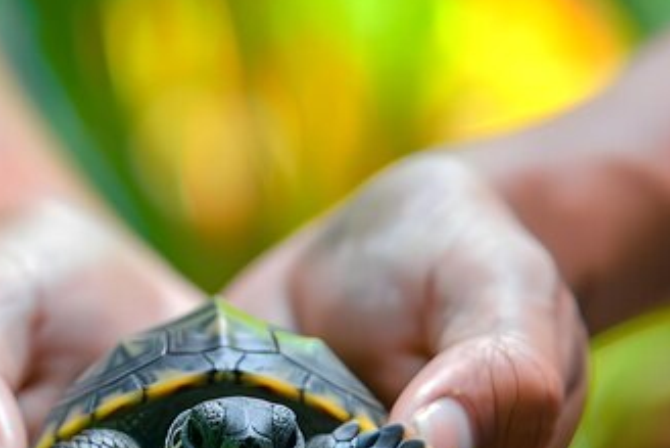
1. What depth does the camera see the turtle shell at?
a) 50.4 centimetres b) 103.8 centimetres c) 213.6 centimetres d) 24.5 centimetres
a)
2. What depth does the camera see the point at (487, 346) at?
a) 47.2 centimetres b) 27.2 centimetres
a)
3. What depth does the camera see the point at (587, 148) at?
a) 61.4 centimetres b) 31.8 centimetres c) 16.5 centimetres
a)
